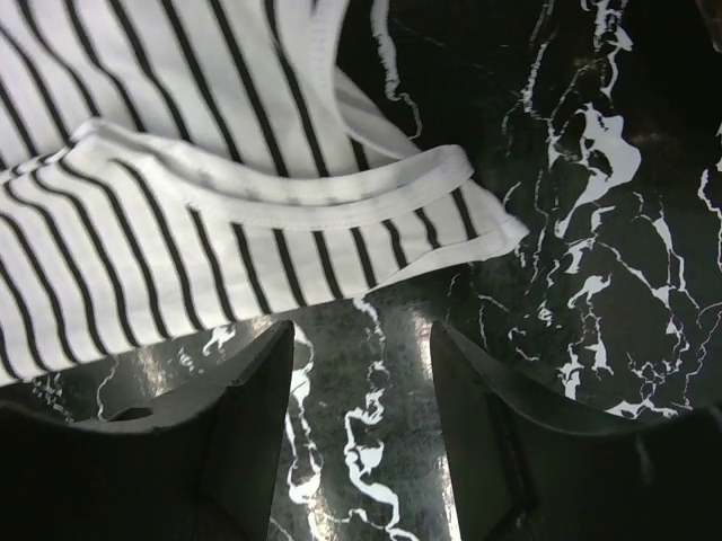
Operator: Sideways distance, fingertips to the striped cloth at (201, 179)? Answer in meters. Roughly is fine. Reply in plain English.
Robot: I'd say 0.07 metres to the left.
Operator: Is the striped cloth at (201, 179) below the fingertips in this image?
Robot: No.
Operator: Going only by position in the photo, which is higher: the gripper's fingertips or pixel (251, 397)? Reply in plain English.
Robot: In the photo, the gripper's fingertips appear higher than pixel (251, 397).
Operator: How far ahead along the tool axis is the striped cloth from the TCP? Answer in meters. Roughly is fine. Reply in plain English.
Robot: 0.09 metres ahead.
